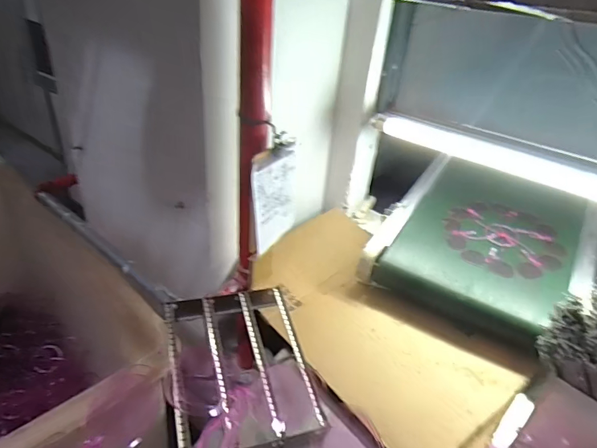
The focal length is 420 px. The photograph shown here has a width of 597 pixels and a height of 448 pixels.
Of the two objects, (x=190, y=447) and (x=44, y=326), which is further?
(x=44, y=326)

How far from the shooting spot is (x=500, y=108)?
5.329 feet

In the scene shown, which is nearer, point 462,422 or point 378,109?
point 462,422

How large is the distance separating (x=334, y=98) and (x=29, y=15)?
4.261 ft

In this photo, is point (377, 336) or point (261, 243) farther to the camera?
point (377, 336)

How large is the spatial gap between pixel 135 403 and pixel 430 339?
0.616m

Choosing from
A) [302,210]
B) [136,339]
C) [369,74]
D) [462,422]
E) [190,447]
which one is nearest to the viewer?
[190,447]

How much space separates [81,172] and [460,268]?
1.086 metres

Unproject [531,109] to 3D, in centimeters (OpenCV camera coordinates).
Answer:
(87.2, -42.8, 156.8)

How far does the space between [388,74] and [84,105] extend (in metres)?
0.810

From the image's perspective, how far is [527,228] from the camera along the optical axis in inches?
42.29

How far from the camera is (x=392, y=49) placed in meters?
1.068

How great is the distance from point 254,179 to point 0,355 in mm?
1119

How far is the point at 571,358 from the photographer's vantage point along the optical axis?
583 mm

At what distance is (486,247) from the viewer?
41.33 inches

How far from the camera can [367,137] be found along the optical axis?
1187mm

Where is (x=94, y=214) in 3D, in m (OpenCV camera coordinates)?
(-0.619, -0.030, 1.274)

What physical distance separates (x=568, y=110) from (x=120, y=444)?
5.523 feet

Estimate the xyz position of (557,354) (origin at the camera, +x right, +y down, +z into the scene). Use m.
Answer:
(0.370, 0.186, 0.597)

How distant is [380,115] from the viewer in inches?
42.95

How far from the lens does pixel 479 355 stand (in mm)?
888

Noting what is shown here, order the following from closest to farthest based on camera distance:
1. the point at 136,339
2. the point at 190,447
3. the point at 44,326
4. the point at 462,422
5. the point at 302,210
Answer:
the point at 190,447, the point at 462,422, the point at 136,339, the point at 302,210, the point at 44,326

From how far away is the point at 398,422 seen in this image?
0.777m
